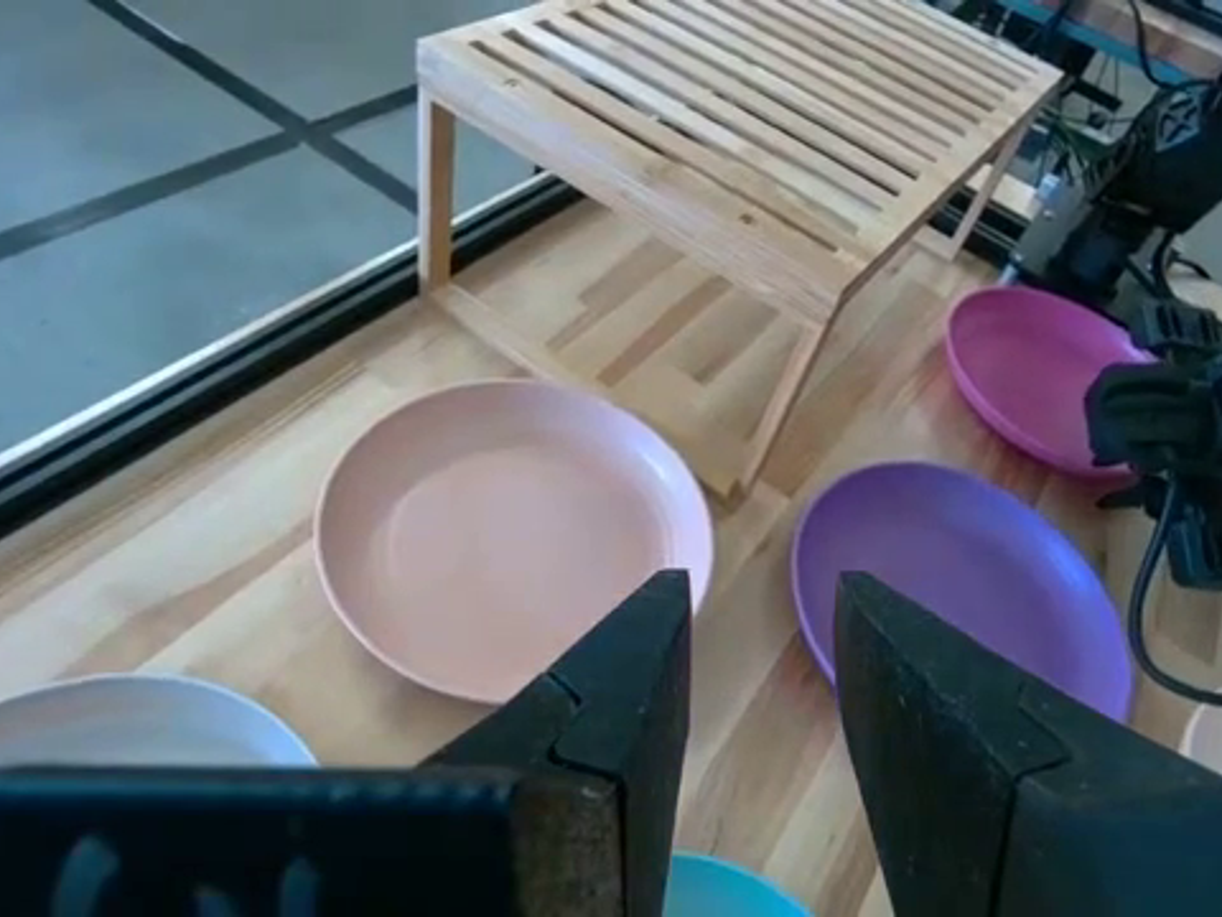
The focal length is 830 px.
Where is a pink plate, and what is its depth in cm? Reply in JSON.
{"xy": [515, 500], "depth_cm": 45.7}
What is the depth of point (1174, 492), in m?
0.46
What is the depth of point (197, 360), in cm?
45.0
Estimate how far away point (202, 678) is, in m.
0.36
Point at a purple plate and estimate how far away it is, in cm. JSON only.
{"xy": [910, 523], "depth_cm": 50.8}
